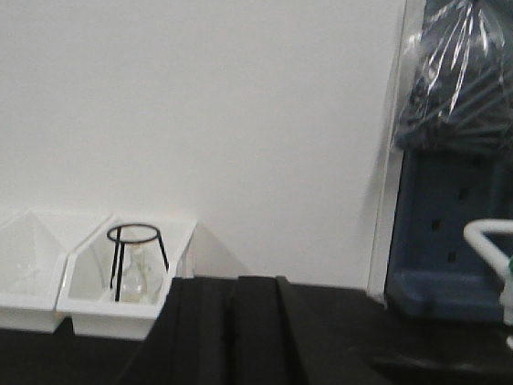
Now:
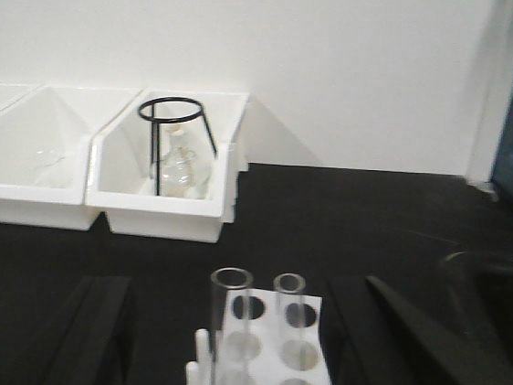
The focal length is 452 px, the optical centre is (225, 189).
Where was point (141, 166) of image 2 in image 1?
[104, 278]
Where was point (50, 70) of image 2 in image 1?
[33, 198]
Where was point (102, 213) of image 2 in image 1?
[67, 318]
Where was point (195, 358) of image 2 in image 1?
out of view
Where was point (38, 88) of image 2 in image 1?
[22, 212]
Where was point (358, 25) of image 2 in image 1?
[277, 174]
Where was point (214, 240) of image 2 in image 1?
hidden
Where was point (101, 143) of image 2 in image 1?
[75, 259]
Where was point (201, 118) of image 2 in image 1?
[157, 240]
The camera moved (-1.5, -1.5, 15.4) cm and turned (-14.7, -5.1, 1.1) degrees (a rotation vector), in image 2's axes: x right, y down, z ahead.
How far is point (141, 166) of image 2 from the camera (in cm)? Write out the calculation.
Match in image 1: (104, 278)
Lens distortion: small
Without the rotation = (104, 278) rotated by (14.7, 5.1, -1.1) degrees = (149, 162)
Parallax in x = 149 − 141 = 8 px, too small to triangulate
Depth by eye ≈ 63.3 cm
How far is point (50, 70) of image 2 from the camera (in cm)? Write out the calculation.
Match in image 1: (33, 198)
Lens distortion: small
Without the rotation = (33, 198) rotated by (14.7, 5.1, -1.1) degrees = (74, 85)
Parallax in x = 74 − 50 = 24 px
Pixels from centre = 74 − 225 = -151 px
Depth = (focal length × move right − pixels from centre × move ahead) / parallax = (452 × (-1.5) − (-151) × 15.4) / 24 = (-678 − (-2325.4)) / 24 = 1647.4 / 24 = 68.6 cm
